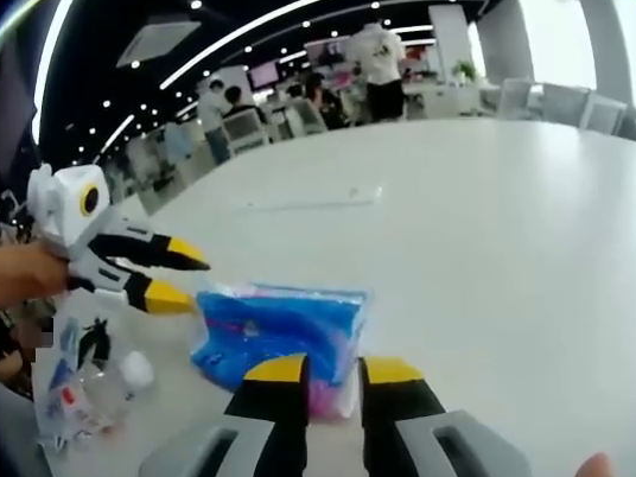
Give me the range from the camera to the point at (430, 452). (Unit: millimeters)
42mm

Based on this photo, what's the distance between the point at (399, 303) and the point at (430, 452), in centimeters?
14.5cm

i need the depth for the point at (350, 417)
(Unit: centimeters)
12.0cm

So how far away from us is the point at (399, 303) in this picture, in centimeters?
18.3cm

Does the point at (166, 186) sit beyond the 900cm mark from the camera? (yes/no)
no

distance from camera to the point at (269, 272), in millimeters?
265mm

